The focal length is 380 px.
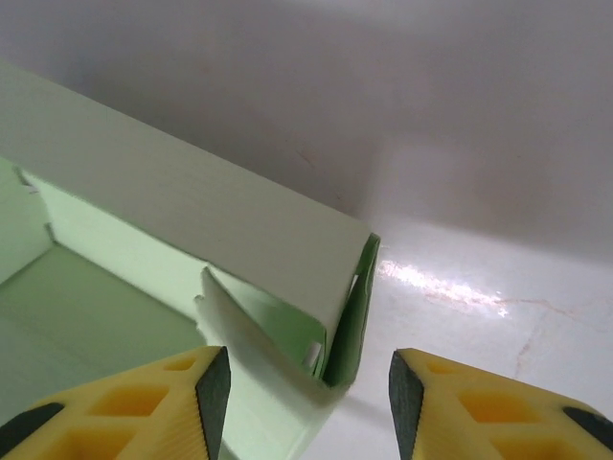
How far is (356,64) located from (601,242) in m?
0.084

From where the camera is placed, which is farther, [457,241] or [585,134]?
[457,241]

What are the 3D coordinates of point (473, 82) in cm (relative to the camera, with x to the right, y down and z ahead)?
(4.5, -3.9, 9.9)

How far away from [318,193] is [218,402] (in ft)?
0.233

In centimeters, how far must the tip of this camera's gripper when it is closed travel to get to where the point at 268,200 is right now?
4.4

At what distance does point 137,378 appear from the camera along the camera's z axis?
0.073 metres

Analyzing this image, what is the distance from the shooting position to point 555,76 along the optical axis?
9.2 centimetres

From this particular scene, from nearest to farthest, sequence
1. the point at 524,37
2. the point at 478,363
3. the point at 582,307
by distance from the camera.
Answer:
the point at 524,37
the point at 582,307
the point at 478,363

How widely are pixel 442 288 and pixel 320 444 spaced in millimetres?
108

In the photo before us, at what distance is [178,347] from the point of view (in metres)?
0.158

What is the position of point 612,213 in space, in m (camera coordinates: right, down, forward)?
(0.082, -0.004, 0.099)

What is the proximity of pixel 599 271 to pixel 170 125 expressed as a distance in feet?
0.481

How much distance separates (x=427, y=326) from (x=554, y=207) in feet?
0.185

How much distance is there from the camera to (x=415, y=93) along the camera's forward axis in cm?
10.5

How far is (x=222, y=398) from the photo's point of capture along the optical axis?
89 mm

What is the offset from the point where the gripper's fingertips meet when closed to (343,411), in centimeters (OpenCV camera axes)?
(1.6, 4.7, 7.3)

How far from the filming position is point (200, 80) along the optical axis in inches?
4.99

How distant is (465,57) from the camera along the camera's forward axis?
0.318 ft

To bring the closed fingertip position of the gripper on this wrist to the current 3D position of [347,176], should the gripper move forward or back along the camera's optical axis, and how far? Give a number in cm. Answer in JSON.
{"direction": "forward", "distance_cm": 2.8}

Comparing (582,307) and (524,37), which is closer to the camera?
(524,37)

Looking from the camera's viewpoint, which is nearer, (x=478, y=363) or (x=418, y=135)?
(x=418, y=135)

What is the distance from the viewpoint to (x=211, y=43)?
0.120m

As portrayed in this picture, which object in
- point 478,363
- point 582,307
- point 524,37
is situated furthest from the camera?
point 478,363

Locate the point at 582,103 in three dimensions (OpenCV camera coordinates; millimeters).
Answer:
(69, -31, 92)

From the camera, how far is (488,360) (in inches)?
5.14

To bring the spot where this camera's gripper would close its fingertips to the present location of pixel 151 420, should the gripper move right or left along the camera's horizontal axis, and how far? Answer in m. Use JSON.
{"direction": "left", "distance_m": 0.026}

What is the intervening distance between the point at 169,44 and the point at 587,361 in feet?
0.560
